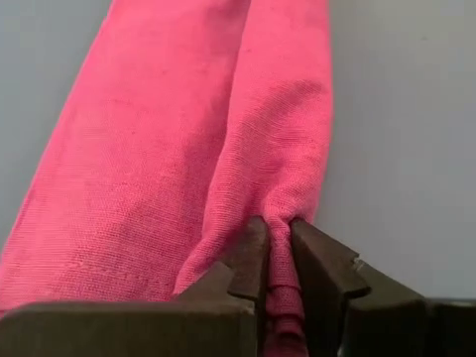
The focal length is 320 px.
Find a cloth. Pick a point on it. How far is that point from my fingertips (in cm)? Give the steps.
Where the fingertips would meet: at (274, 238), depth ≈ 11.0 cm
Cloth: at (185, 152), depth ≈ 12.8 cm
Forward = object depth - fingertip depth = 12.8 - 11.0 = 1.8 cm
Right of the fingertips ≈ -3.3 cm
Down from the fingertips ≈ -3.1 cm
Distance = √(forward² + right² + down²) = √(1.8² + (-3.3)² + (-3.1)²) = 4.9 cm
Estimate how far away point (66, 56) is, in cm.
16.5
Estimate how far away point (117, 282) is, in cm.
10.3
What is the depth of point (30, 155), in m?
0.143
